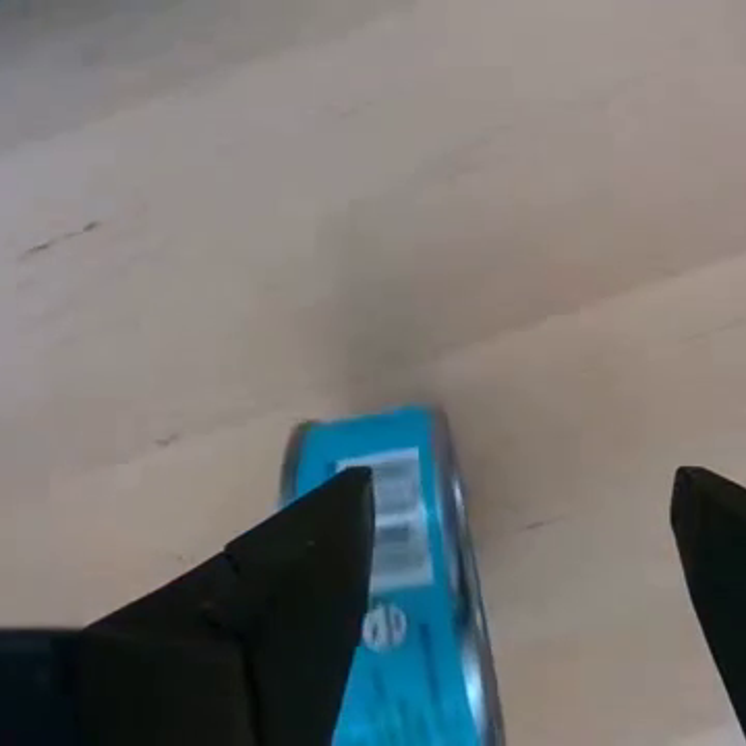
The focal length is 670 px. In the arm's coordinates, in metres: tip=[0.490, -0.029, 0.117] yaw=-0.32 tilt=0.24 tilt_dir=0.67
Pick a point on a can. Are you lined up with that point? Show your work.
Can: pixel (421, 684)
Going straight down, the gripper lands at: (442, 387)
Offset right in the picture ≈ -0.016 m
Offset up in the picture ≈ -0.039 m
Picture right, in the arm's axes = (cos(yaw), sin(yaw)) = (cos(-0.32), sin(-0.32)) = (0.949, -0.315)
Picture up, in the arm's axes = (-sin(yaw), cos(yaw)) = (0.315, 0.949)
Move = offset right * picture right + offset up * picture up = -0.016 * (0.949, -0.315) + (-0.039) * (0.315, 0.949) = (-0.027, -0.032) m
Goal = tip + move = (0.490, -0.029) + (-0.027, -0.032) = (0.463, -0.061) m
Length of the move = sqrt((-0.027)^2 + (-0.032)^2) = 0.042 m
Lined up (within 0.02 m)? 0.042 >= 0.02, so no
